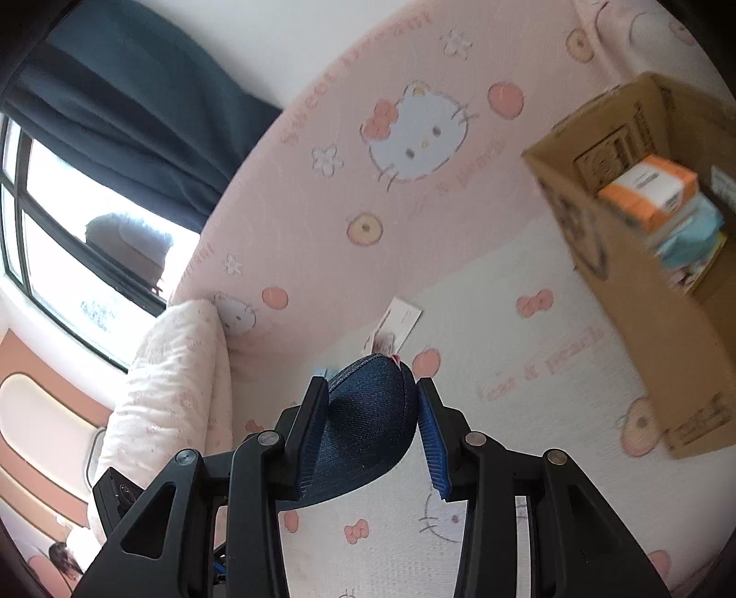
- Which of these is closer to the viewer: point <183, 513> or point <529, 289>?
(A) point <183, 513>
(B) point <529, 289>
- (A)
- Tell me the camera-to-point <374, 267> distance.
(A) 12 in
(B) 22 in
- (B)
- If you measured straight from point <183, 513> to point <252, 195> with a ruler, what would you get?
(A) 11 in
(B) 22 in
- (B)
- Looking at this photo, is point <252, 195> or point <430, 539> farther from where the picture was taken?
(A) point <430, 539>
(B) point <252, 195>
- (B)
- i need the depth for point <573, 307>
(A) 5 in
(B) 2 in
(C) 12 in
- (C)
